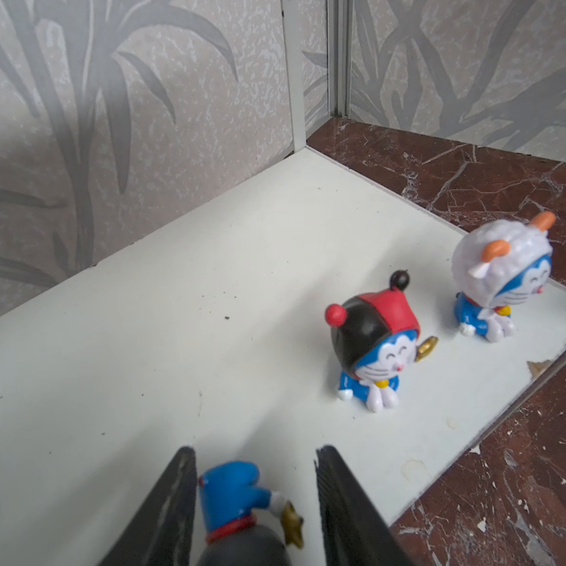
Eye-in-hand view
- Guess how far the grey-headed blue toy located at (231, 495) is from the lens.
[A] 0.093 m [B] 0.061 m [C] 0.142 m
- [A] 0.093 m
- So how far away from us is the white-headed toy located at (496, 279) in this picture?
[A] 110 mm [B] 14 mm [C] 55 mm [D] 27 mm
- [A] 110 mm
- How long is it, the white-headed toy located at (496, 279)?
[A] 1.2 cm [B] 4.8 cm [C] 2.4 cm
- [B] 4.8 cm
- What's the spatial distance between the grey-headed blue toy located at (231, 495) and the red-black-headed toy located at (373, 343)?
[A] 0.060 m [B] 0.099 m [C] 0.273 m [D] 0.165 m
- [A] 0.060 m
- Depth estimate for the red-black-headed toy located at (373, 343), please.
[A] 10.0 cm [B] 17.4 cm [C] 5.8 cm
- [A] 10.0 cm
